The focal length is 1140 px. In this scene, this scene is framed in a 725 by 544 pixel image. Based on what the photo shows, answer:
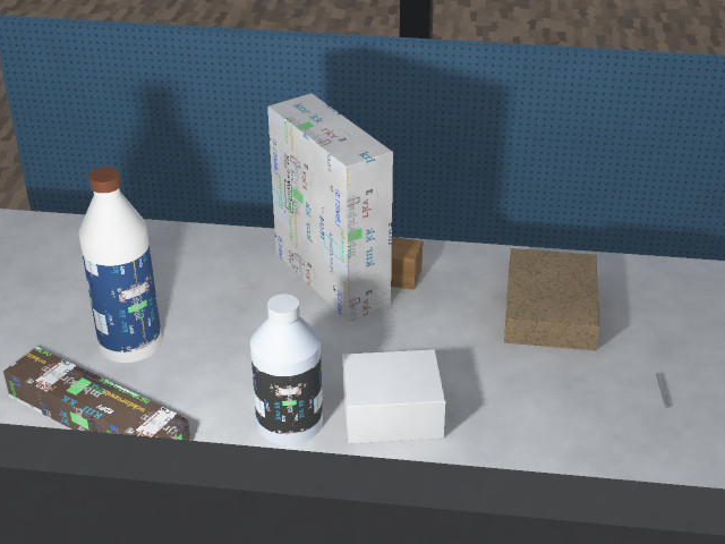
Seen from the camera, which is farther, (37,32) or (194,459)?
(37,32)

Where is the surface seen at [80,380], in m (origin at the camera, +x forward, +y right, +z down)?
(1.164, -0.287, 0.110)

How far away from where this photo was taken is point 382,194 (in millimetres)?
1230

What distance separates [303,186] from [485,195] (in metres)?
0.48

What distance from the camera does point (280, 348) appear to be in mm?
1078

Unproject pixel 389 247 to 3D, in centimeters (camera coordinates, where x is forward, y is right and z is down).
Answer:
(127.8, 3.0, -2.7)

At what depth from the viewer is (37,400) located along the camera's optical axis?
1.17 meters

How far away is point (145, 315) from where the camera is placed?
1.22 m

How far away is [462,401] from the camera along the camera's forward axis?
1191 mm

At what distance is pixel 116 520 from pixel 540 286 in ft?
3.16

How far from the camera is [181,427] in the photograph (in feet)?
3.65

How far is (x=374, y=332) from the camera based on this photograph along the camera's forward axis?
1286 millimetres

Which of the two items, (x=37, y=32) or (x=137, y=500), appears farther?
(x=37, y=32)

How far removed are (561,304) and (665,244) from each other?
493 mm

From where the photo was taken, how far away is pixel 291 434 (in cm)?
113.2

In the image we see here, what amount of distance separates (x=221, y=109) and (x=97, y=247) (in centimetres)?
55.5
